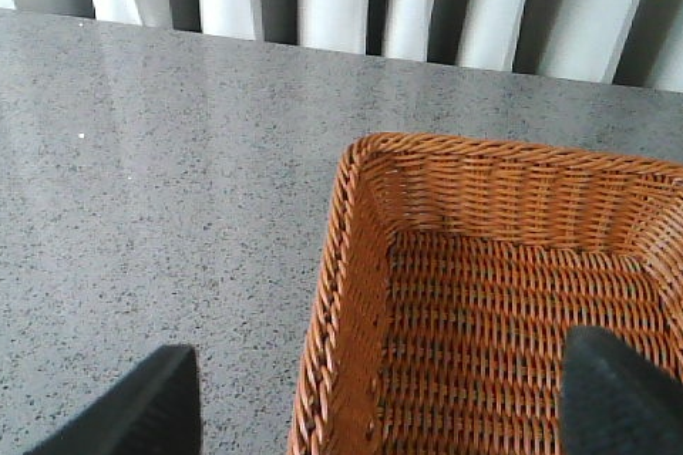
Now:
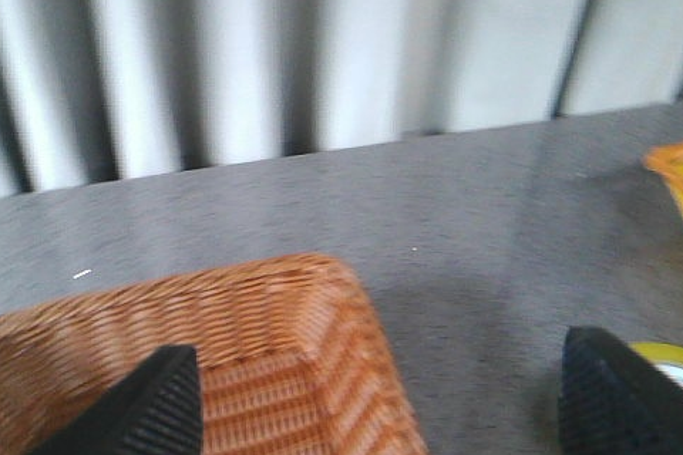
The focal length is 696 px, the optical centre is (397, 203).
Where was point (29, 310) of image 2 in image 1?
[411, 136]
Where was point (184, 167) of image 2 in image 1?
[522, 70]
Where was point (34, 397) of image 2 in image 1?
[390, 218]
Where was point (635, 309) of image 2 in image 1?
out of view
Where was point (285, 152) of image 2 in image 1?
[624, 81]
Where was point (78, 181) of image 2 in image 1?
[428, 57]
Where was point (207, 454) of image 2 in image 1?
[541, 320]
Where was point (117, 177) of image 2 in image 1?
[459, 63]
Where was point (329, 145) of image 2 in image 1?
[674, 85]
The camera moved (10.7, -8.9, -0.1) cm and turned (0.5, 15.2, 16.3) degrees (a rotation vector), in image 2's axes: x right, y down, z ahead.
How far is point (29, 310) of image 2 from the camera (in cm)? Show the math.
Match in image 1: (411, 136)
Lens distortion: small
With the camera's turn undone = (411, 136) rotated by (-0.5, -15.2, -16.3) degrees = (206, 165)
Parallax in x = 206 - 29 = 177 px
Pixels from centre = 206 - 397 = -191 px
Depth = (focal length * move right - pixels from centre * move ahead) / parallax = (696 * 10.7 - (-191) * (-0.1)) / 177 = (7447.2 - 19.1) / 177 = 7428.1 / 177 = 42.0 cm
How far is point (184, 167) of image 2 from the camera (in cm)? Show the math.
Match in image 1: (522, 70)
Lens distortion: small
With the camera's turn undone = (522, 70) rotated by (-0.5, -15.2, -16.3) degrees = (297, 73)
Parallax in x = 297 - 184 = 113 px
Pixels from centre = 297 - 397 = -100 px
Depth = (focal length * move right - pixels from centre * move ahead) / parallax = (696 * 10.7 - (-100) * (-0.1)) / 113 = (7447.2 - 10) / 113 = 7437.2 / 113 = 65.8 cm
